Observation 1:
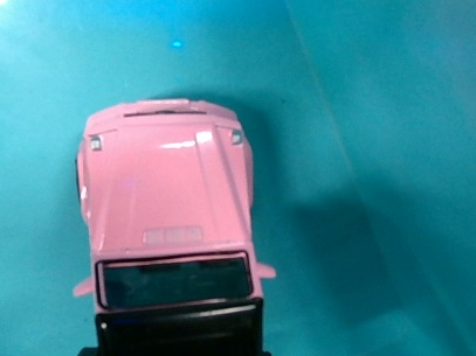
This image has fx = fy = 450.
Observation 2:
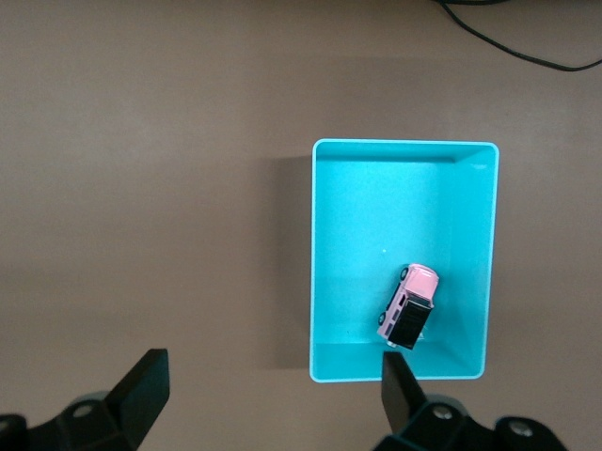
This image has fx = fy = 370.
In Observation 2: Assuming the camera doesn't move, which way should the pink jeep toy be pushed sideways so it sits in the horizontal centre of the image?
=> left
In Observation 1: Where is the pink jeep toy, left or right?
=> left
